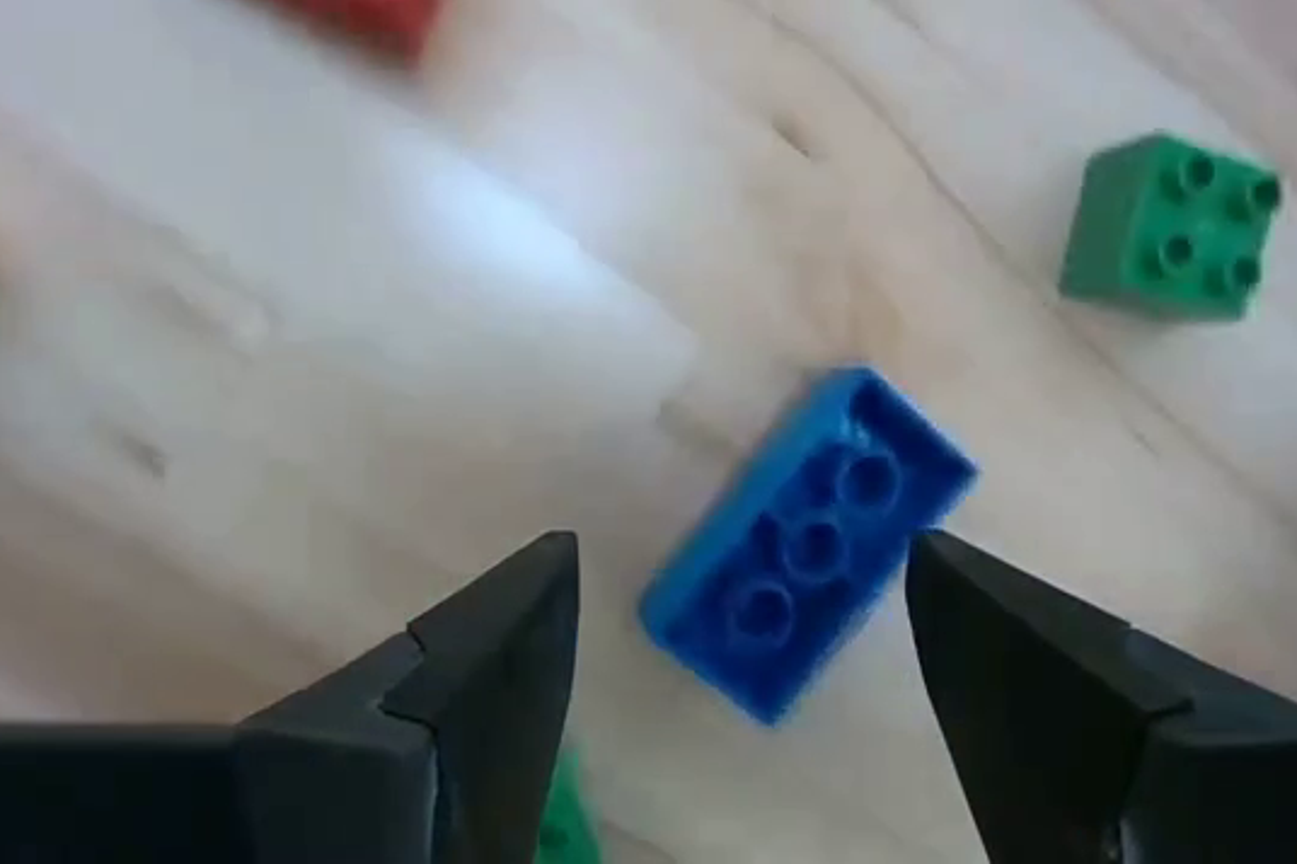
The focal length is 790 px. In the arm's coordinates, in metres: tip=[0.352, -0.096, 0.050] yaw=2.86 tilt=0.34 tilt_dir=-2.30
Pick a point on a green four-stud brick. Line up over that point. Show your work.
Green four-stud brick: pixel (1179, 202)
Going straight down, the gripper lands at: (679, 508)
Error right in the picture ≈ 0.096 m
Error up in the picture ≈ 0.062 m
Picture right, in the arm's axes = (cos(yaw), sin(yaw)) = (cos(2.86), sin(2.86)) = (-0.961, 0.278)
Picture up, in the arm's axes = (-sin(yaw), cos(yaw)) = (-0.278, -0.961)
Move = error right · picture right + error up · picture up = 0.096 · (-0.961, 0.278) + 0.062 · (-0.278, -0.961) = (-0.109, -0.033) m
New position = tip + move = (0.352, -0.096) + (-0.109, -0.033) = (0.243, -0.129) m
Distance to move = √((-0.109)² + (-0.033)²) = 0.114 m
Lined up before moving (within 0.02 m)? 0.114 ≥ 0.02, so no
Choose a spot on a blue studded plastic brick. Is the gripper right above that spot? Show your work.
Blue studded plastic brick: pixel (770, 584)
Going straight down, the gripper lands at: (679, 508)
Error right in the picture ≈ 0.016 m
Error up in the picture ≈ -0.013 m
Picture right, in the arm's axes = (cos(yaw), sin(yaw)) = (cos(2.86), sin(2.86)) = (-0.961, 0.278)
Picture up, in the arm's axes = (-sin(yaw), cos(yaw)) = (-0.278, -0.961)
Move = error right · picture right + error up · picture up = 0.016 · (-0.961, 0.278) + (-0.013) · (-0.278, -0.961) = (-0.012, 0.017) m
New position = tip + move = (0.352, -0.096) + (-0.012, 0.017) = (0.340, -0.079) m
Distance to move = √((-0.012)² + 0.017²) = 0.021 m
Lined up (within 0.02 m)? 0.021 ≥ 0.02, so no
